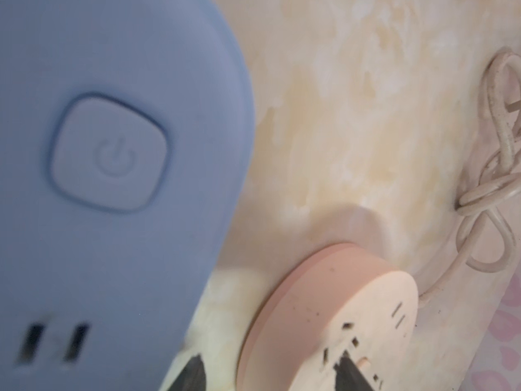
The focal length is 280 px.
For the fingers to line up with the round power strip seen at (341, 309), the hand should shift three centimetres to the right.
